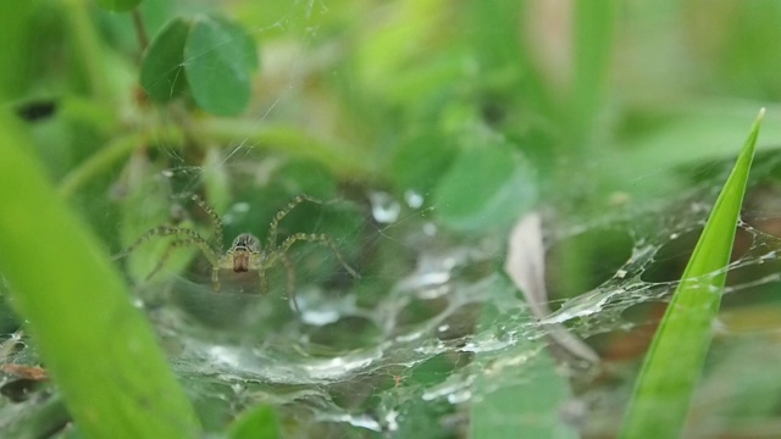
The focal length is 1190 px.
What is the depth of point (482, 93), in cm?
15.6
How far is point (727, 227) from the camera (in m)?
0.098
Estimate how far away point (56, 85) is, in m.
0.139
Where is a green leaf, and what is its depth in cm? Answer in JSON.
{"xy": [486, 188], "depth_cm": 13.1}
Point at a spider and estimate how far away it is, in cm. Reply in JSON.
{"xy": [241, 249], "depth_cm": 11.2}
